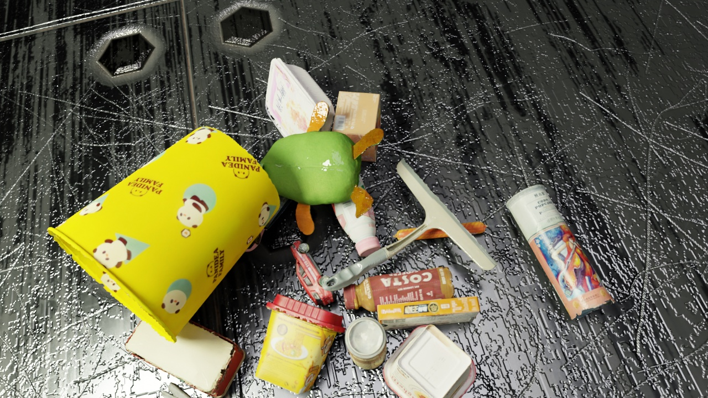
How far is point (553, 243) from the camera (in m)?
0.789
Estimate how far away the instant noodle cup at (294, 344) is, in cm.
77.6
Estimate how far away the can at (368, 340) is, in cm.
75.9
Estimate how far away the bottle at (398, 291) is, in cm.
82.2
